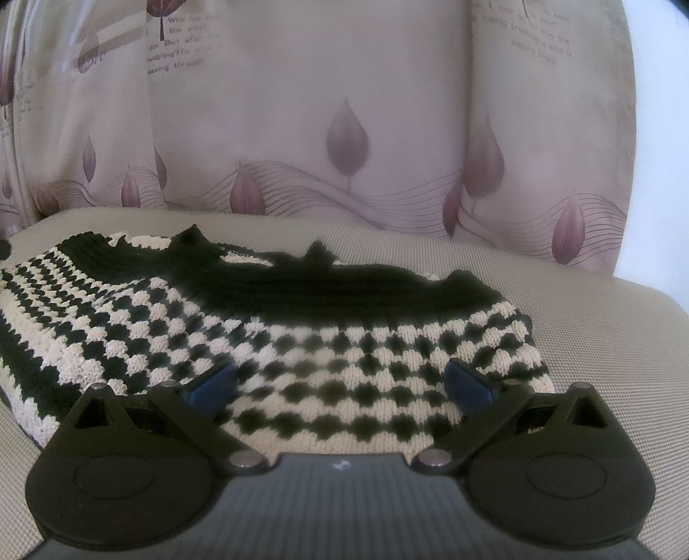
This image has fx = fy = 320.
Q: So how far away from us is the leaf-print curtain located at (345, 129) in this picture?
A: 13.6 inches
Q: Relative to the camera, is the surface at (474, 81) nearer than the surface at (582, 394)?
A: nope
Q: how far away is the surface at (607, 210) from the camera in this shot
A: 11.5 inches
